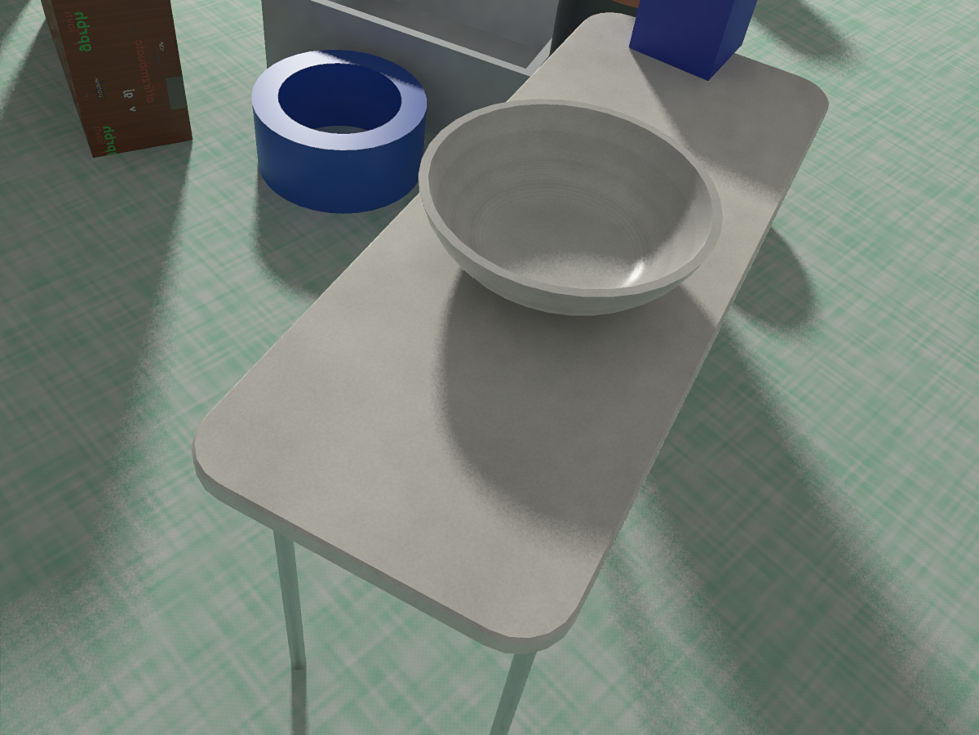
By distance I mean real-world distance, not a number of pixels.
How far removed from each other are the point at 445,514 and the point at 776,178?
195 millimetres

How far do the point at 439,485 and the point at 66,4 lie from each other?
16.33 inches

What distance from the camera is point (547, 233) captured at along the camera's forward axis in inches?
12.03

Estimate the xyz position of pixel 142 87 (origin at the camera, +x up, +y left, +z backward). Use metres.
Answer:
(0.170, 0.212, -0.563)

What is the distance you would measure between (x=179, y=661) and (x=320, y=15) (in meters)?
0.422

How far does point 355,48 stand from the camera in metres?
0.618

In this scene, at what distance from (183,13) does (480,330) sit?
0.547 m

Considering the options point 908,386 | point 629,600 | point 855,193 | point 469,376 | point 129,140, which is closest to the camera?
point 469,376

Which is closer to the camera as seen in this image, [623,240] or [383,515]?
[383,515]

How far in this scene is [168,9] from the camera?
0.535m

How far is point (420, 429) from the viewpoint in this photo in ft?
0.831

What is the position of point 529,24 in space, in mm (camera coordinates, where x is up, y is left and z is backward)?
(262, -30, -708)

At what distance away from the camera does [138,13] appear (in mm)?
529

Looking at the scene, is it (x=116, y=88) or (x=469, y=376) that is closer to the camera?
(x=469, y=376)

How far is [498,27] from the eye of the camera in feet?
2.364

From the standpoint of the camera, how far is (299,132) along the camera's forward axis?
1.789 feet

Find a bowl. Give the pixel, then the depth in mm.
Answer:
(569, 205), 316 mm

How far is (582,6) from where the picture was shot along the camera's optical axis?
48.3cm
